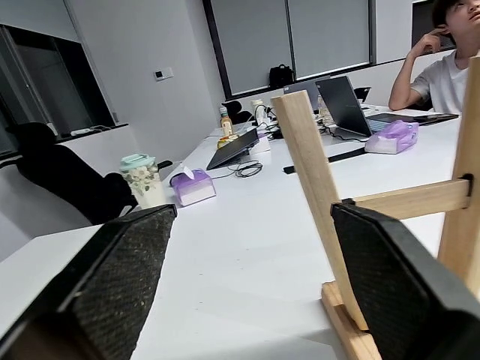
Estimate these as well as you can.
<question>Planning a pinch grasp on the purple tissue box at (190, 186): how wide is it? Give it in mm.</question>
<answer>about 100 millimetres</answer>
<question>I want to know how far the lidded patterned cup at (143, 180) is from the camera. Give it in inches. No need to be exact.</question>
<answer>about 21 inches</answer>
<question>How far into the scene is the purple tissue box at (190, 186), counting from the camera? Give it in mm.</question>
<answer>about 576 millimetres</answer>
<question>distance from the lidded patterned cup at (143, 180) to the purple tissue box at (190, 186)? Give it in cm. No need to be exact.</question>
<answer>about 11 centimetres</answer>
